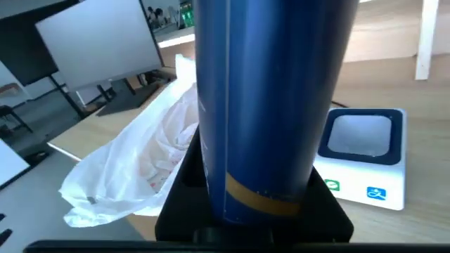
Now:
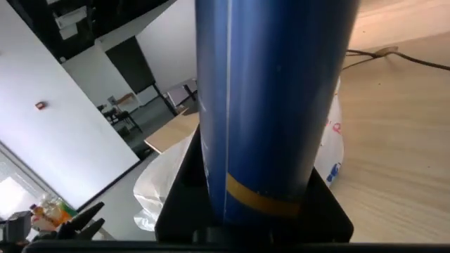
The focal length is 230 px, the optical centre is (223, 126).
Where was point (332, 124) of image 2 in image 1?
hidden
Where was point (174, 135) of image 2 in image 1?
[87, 137]
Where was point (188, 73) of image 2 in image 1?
[103, 72]
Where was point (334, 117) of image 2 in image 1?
hidden
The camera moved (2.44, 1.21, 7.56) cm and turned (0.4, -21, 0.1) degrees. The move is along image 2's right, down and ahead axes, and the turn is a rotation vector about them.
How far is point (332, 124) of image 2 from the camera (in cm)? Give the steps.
Same point in image 1: hidden, so can't triangulate
Depth by eye ~ 28.3 cm
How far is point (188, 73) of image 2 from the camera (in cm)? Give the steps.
Same point in image 1: (103, 72)
Lens distortion: small
Corrected for the turn = (103, 72) rotated by (-0.4, 21, -0.1) degrees = (197, 80)
Shift in x = 197 - 188 = 9 px, too small to triangulate
Depth by eye ~ 89.2 cm
